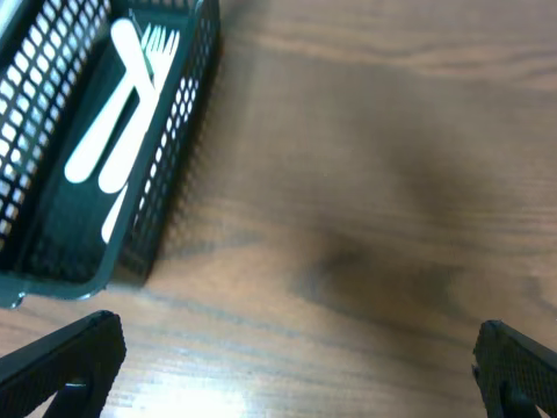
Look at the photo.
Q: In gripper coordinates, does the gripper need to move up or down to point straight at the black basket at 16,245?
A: down
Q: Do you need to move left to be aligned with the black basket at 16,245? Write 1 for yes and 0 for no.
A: 1
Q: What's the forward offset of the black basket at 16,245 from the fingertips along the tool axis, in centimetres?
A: 16.6
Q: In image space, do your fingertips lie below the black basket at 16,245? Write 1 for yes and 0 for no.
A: 1
